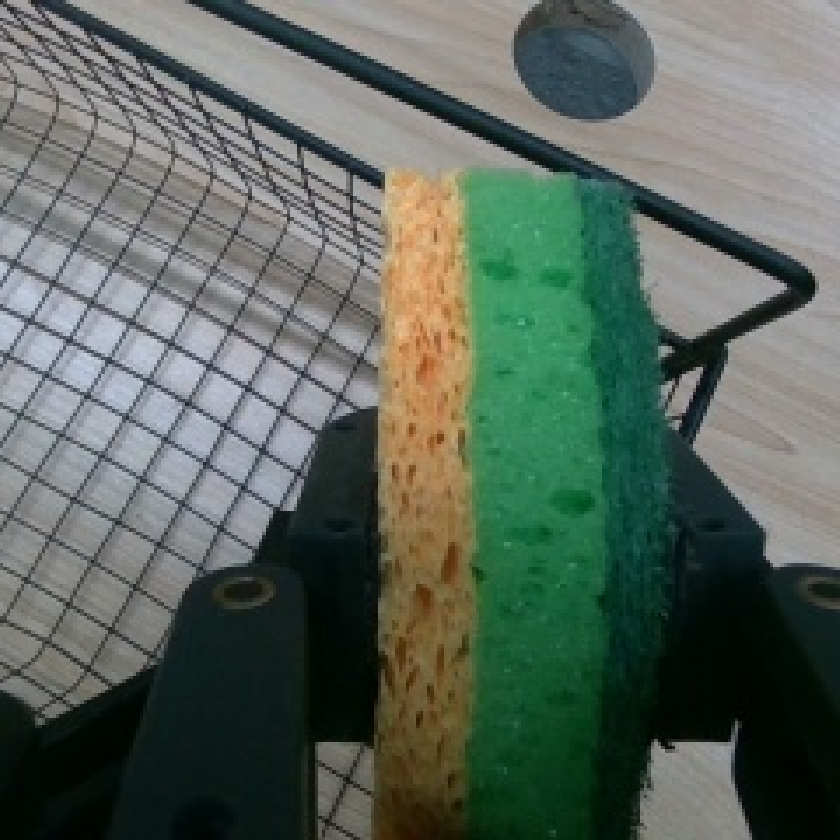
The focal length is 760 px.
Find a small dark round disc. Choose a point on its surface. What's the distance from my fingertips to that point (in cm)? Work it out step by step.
Where the fingertips would meet: at (489, 463), depth ≈ 11.2 cm
Small dark round disc: at (582, 54), depth ≈ 26.9 cm
Forward = object depth - fingertip depth = 26.9 - 11.2 = 15.7 cm
Right of the fingertips ≈ 4.6 cm
Down from the fingertips ≈ -13.6 cm
Total distance = √(forward² + right² + down²) = √(15.7² + 4.6² + (-13.6)²) = 21.3 cm
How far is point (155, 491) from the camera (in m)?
0.216
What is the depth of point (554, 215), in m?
0.078
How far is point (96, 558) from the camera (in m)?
0.211
